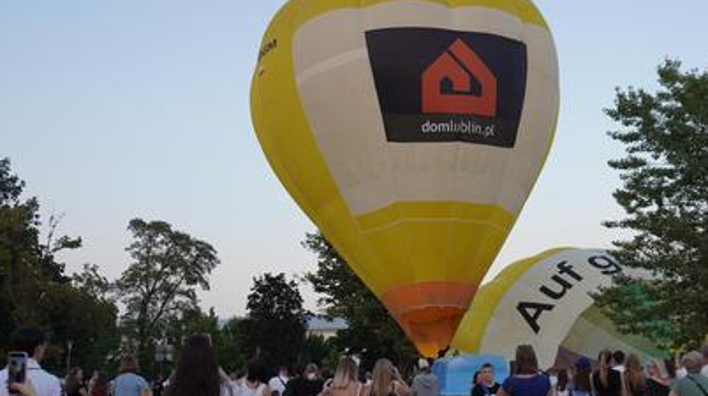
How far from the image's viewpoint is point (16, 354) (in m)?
4.88

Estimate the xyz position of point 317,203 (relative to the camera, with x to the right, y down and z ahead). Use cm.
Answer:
(-87, 13, 2346)

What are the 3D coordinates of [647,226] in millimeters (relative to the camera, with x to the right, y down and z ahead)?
(6904, 661, 22660)

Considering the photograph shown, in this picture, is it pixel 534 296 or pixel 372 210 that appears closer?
pixel 372 210

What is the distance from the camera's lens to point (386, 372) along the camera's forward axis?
35.2 ft

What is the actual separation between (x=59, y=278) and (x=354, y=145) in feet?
159

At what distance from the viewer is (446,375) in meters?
22.8

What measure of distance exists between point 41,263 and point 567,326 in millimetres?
39847

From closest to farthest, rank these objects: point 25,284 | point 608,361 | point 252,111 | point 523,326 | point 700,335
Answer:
point 608,361 < point 700,335 < point 252,111 < point 523,326 < point 25,284

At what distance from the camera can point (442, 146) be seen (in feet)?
71.4

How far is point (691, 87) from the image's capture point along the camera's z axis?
2302 centimetres

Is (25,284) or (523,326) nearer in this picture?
(523,326)

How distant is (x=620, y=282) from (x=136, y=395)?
1468 centimetres

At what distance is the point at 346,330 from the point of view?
4235 centimetres

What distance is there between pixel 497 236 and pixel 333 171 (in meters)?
4.25

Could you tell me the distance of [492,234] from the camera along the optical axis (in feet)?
75.4

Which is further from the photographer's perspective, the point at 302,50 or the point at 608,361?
the point at 302,50

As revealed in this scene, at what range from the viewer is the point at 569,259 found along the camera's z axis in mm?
34694

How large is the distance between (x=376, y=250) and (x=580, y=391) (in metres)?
8.71

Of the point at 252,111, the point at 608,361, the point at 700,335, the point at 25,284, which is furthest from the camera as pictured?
the point at 25,284

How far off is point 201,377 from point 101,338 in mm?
66531

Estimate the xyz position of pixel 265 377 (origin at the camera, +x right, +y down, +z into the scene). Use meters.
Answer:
(-1.25, 2.52, 13.58)

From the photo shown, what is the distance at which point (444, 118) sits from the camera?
859 inches
